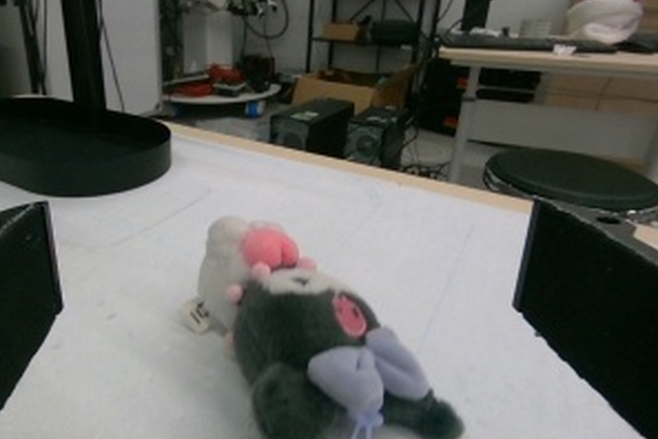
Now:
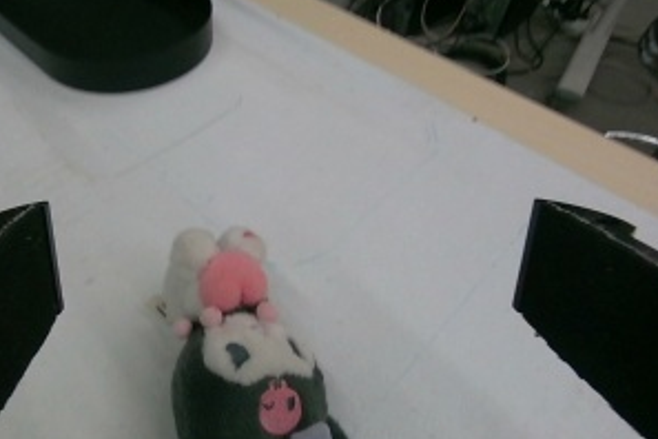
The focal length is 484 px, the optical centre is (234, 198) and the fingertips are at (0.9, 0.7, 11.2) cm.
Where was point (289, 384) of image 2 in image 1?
[348, 299]
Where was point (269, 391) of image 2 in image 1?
[335, 300]
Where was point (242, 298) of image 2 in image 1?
[282, 257]
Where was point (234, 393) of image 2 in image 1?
[308, 301]
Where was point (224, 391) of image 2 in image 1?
[299, 301]
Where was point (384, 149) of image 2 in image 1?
[340, 206]
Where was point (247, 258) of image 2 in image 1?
[276, 231]
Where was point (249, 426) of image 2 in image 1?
[330, 322]
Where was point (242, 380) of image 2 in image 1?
[312, 290]
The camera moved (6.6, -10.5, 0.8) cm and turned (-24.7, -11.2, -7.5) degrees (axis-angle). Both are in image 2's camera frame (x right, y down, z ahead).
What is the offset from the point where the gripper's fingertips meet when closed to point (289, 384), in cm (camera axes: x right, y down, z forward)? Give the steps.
In image 1: (348, 299)
Lens distortion: small
With the camera's turn undone = (348, 299) rotated by (24.7, 11.2, 7.5) degrees = (453, 108)
Disparity in y = 108 − 384 = -276 px
Pixels from centre = 108 − 198 = -90 px
Depth = (focal length × move down − pixels from centre × move ahead) / disparity = (484 × (-10.5) − (-90) × 0.8) / (-276) = (-5082 − (-72)) / (-276) = -5010 / (-276) = 18.2 cm
Right of the camera = (x − centre x) × depth / focal length = (289 − 234) × 18.2 / 484 = 2.1 cm
Down from the camera = (y − centre y) × depth / focal length = (384 − 198) × 18.2 / 484 = 7.0 cm
From the fingertips = (right, down, depth) − fingertips = (2.1, 7.0, 18.2) − (0.9, 0.7, 11.2) = (1.2, 6.3, 7.0) cm
Between the fingers? no
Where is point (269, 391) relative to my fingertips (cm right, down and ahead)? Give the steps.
In image 1: (335, 300)
Lens distortion: small
With the camera's turn undone = (335, 300) rotated by (24.7, 11.2, 7.5) degrees = (439, 108)
Disparity in y = 108 − 391 = -283 px
Pixels from centre = 108 − 198 = -90 px
Depth = (focal length × move down − pixels from centre × move ahead) / disparity = (484 × (-10.5) − (-90) × 0.8) / (-283) = (-5082 − (-72)) / (-283) = -5010 / (-283) = 17.7 cm
Right of the camera = (x − centre x) × depth / focal length = (269 − 234) × 17.7 / 484 = 1.3 cm
Down from the camera = (y − centre y) × depth / focal length = (391 − 198) × 17.7 / 484 = 7.1 cm
From the fingertips = (right, down, depth) − fingertips = (1.3, 7.1, 17.7) − (0.9, 0.7, 11.2) = (0.4, 6.4, 6.5) cm
Between the fingers? no
